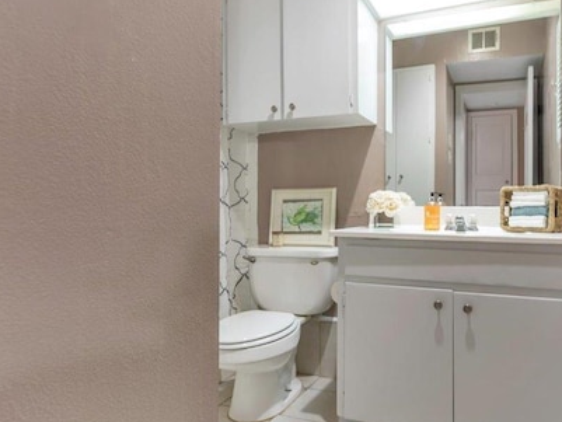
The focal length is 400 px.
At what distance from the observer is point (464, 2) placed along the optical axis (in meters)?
1.85

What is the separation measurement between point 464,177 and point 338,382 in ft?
3.78

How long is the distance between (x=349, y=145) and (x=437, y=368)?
122 centimetres

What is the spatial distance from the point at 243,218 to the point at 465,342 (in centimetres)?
146

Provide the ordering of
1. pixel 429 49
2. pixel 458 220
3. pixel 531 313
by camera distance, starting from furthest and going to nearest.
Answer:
pixel 429 49 > pixel 458 220 > pixel 531 313

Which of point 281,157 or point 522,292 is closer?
point 522,292

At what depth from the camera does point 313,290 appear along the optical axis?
208 cm

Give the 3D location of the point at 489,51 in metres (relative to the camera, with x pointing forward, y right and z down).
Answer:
(1.85, 1.07, -0.82)

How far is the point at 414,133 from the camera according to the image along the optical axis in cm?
208

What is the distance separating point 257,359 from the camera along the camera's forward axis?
169 centimetres

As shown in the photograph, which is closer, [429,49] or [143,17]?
[143,17]

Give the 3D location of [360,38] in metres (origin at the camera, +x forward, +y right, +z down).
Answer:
(1.93, 0.41, -0.88)

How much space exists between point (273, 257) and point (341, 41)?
3.83ft

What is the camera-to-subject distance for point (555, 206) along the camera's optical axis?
142cm

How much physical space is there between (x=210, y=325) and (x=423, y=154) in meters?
1.58

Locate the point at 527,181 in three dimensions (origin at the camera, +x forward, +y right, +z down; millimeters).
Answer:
(1748, 1197, -142)

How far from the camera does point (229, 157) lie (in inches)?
94.1

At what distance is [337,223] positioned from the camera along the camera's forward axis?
220 centimetres

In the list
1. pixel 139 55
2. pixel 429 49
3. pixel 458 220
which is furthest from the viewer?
pixel 429 49

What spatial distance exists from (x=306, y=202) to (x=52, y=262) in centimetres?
176

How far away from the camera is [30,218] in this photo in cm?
57

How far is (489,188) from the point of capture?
185cm
